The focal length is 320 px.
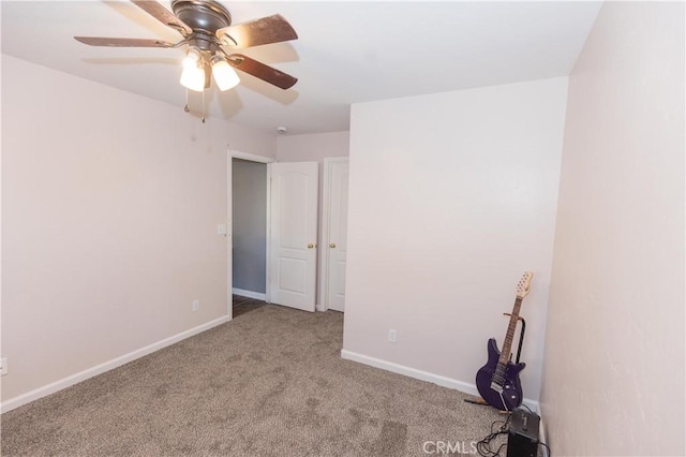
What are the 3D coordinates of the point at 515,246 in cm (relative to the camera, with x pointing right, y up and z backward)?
(126, -13, -232)

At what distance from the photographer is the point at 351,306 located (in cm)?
301

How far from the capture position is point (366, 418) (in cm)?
218

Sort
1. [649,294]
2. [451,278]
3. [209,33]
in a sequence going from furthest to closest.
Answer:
[451,278], [209,33], [649,294]

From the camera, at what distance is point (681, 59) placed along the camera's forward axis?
2.36 feet

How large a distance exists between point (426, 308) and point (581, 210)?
1427 mm

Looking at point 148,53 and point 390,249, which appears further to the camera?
point 390,249

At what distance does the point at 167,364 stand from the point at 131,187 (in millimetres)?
1599

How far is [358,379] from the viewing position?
268 centimetres

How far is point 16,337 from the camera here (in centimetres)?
218

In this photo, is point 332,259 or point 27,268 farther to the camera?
point 332,259

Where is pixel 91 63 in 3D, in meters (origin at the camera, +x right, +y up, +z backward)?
(-1.71, 1.12, -2.16)

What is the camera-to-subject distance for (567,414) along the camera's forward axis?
1497 millimetres

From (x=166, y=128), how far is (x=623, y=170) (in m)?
3.38

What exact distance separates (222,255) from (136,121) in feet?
5.37

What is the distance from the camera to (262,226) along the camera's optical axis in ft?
15.6

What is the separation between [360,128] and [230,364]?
2.41 metres

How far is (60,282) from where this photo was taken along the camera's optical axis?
2383 millimetres

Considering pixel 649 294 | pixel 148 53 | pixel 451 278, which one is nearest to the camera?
pixel 649 294

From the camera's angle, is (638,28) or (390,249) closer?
(638,28)

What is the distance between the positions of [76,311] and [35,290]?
0.33 m

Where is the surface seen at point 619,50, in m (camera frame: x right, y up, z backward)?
(1.00, 0.64, -1.15)

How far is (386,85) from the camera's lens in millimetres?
2357
